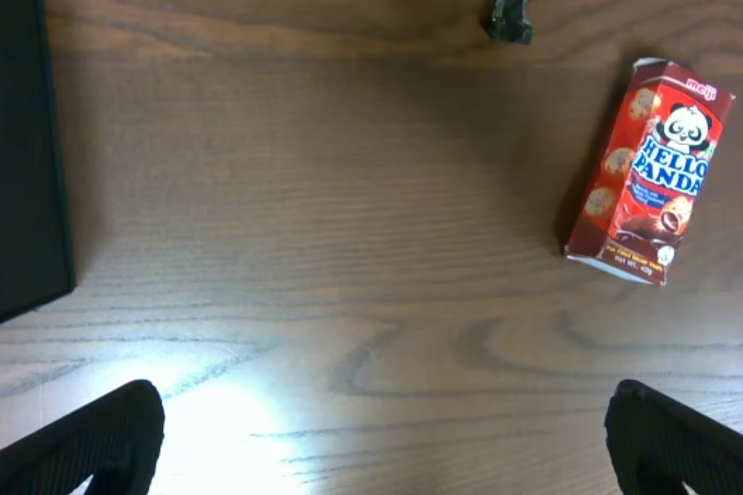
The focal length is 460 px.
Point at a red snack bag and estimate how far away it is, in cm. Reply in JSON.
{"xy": [629, 231], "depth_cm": 30.8}
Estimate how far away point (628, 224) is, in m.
0.308
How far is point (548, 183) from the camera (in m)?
0.337
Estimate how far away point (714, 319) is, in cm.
38.6
